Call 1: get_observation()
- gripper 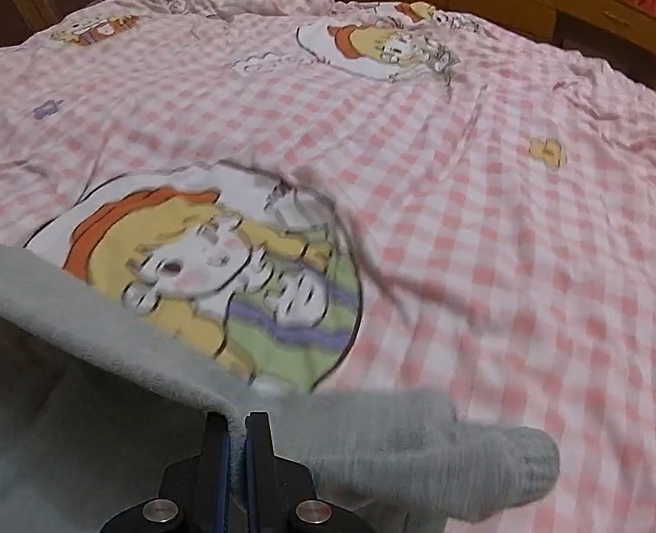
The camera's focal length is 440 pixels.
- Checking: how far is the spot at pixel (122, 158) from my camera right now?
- 0.463 meters
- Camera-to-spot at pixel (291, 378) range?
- 0.263 meters
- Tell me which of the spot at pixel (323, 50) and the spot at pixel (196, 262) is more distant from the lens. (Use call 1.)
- the spot at pixel (323, 50)
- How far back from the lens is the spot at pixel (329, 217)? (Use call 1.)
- 0.362 meters
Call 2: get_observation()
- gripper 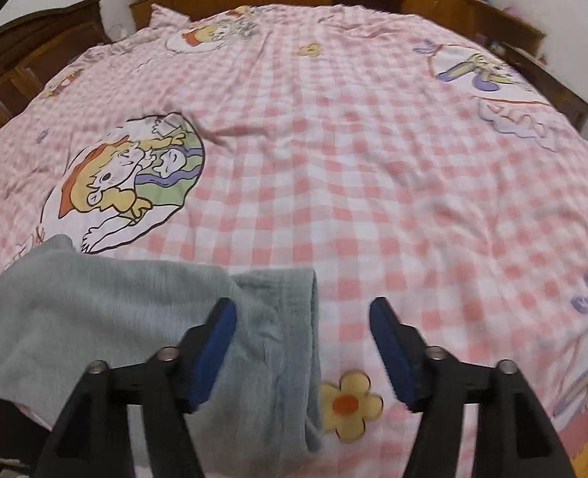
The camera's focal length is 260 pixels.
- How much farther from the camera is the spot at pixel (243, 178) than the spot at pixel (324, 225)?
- 0.053 meters
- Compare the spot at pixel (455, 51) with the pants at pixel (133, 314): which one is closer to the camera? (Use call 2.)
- the pants at pixel (133, 314)
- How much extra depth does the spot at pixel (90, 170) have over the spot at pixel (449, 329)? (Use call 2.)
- 0.125 meters
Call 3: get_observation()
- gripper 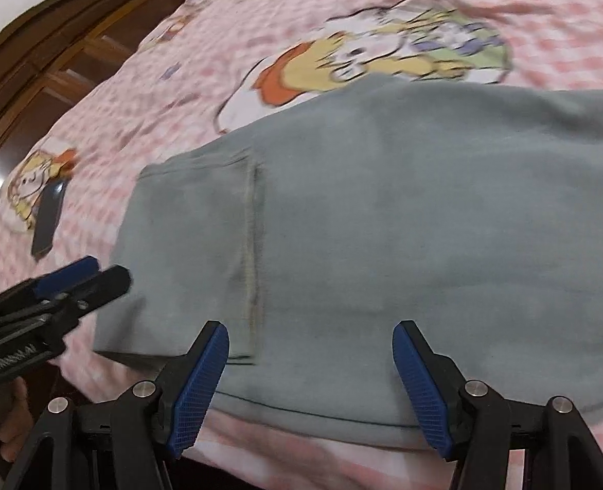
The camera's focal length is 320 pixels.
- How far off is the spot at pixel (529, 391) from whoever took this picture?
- 0.098 meters
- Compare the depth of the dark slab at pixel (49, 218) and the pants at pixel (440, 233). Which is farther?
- the dark slab
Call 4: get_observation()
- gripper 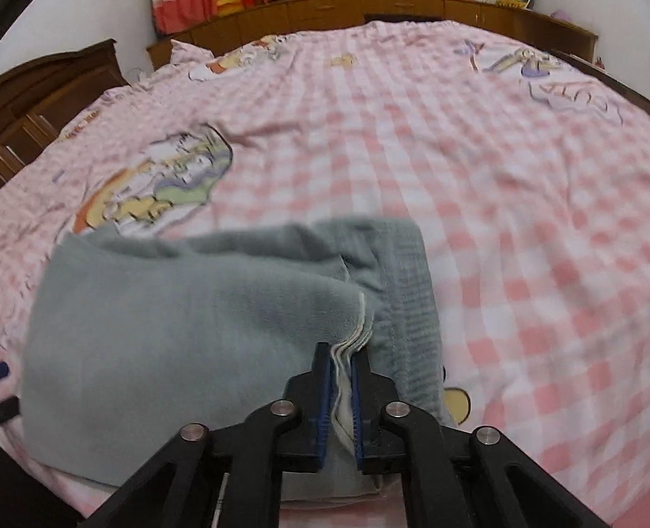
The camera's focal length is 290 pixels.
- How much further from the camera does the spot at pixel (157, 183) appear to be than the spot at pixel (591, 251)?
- 0.150 meters
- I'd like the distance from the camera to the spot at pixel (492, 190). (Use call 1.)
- 0.418 meters
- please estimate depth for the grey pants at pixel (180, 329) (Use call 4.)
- 0.130 meters
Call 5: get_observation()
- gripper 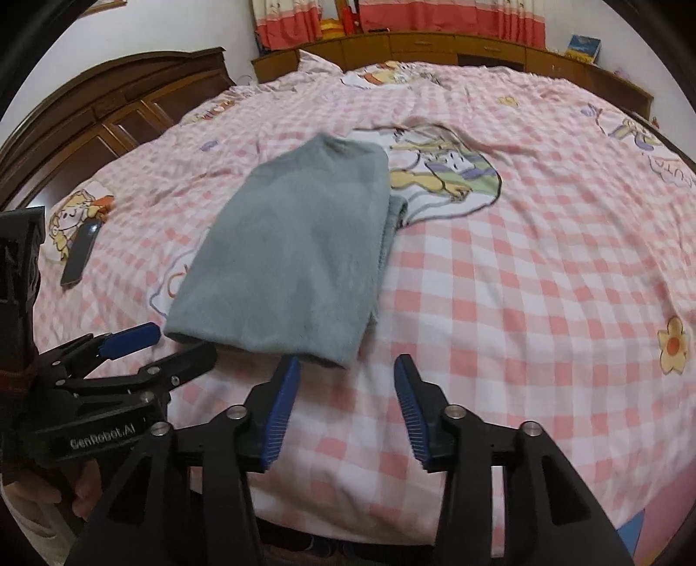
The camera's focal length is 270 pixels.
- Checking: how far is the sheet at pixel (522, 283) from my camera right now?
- 0.168 meters
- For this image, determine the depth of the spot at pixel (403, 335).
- 0.157 meters
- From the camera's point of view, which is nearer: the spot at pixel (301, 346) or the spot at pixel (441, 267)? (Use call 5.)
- the spot at pixel (301, 346)
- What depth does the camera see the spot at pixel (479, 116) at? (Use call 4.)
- 0.273 meters
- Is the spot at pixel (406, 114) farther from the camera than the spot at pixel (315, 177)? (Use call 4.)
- yep
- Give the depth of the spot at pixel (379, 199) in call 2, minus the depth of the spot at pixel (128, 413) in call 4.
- 0.139 meters
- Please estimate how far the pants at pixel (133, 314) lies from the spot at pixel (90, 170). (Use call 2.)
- 0.278 meters
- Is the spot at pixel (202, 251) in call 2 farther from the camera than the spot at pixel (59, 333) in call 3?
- yep
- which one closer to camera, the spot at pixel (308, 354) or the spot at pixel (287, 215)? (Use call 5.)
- the spot at pixel (308, 354)
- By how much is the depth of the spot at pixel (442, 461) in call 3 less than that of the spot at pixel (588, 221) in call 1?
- 0.293 meters
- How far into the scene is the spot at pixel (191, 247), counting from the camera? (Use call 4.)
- 0.182 meters
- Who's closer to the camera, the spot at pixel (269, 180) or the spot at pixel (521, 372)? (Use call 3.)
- the spot at pixel (521, 372)
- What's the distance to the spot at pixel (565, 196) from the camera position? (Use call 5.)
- 0.220 meters
